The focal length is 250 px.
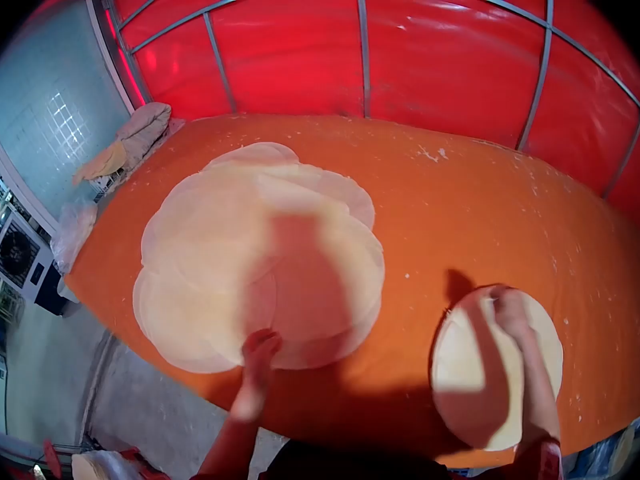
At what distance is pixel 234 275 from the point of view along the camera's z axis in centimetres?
60.0

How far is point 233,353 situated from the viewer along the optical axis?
0.48 m

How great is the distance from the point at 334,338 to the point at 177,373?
386mm

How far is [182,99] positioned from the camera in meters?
1.29

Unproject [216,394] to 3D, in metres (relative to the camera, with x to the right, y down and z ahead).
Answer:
(-0.229, 0.336, 0.429)

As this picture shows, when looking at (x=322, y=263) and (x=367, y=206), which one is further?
(x=367, y=206)

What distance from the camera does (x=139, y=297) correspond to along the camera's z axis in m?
0.58

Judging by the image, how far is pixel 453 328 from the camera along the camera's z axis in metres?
0.45

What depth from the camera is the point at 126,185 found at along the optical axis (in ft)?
3.46

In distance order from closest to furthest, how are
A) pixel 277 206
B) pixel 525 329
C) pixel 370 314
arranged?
pixel 525 329 < pixel 370 314 < pixel 277 206

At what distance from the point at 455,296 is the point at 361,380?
30.2 cm

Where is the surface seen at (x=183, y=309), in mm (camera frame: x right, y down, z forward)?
(-353, 174, 546)

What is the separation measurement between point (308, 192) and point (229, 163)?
0.39 metres

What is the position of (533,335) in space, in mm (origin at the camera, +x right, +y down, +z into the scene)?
(340, 141, 253)

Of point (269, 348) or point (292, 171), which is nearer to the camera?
point (269, 348)

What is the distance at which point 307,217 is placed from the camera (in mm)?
695

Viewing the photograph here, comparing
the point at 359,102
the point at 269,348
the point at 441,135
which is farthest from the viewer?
the point at 359,102

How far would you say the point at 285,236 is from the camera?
2.170ft

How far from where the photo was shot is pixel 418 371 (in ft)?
1.41

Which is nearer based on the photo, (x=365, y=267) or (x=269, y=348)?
(x=269, y=348)

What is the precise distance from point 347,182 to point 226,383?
0.66 metres

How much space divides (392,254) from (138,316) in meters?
0.74

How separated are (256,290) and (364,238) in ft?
1.00
